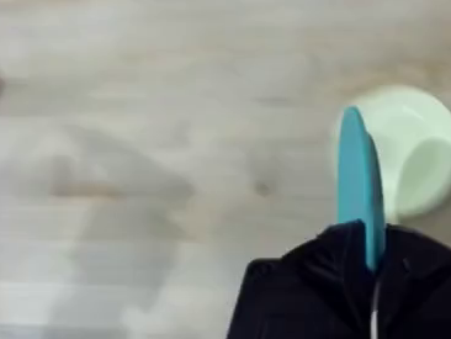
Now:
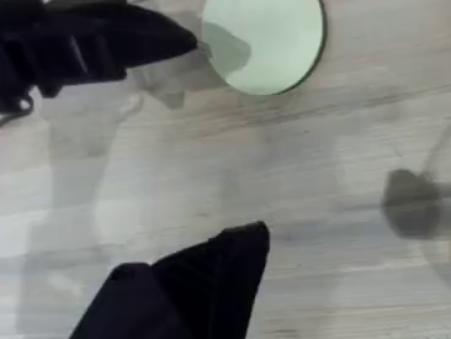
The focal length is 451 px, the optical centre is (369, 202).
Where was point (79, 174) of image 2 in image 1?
[164, 256]
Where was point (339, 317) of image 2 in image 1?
out of view
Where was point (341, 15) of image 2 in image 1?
out of view
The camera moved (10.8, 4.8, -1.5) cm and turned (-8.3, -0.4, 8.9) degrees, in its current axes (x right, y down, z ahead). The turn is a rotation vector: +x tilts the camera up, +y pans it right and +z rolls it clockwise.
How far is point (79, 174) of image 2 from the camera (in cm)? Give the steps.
Match in image 1: (164, 256)
Lens distortion: small
Without the rotation = (164, 256) rotated by (8.3, 0.4, -8.9) degrees = (176, 221)
Shift in x = 176 - 79 = 97 px
Pixels from centre = 176 - 369 = -193 px
Depth = (focal length · move right - pixels from centre · move ahead) / shift = (451 · 10.8 - (-193) · (-1.5)) / 97 = (4870.8 - 289.5) / 97 = 4581.3 / 97 = 47.2 cm
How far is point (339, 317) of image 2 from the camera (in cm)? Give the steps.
Match in image 1: out of view, so can't triangulate
Depth by eye ≈ 42.6 cm
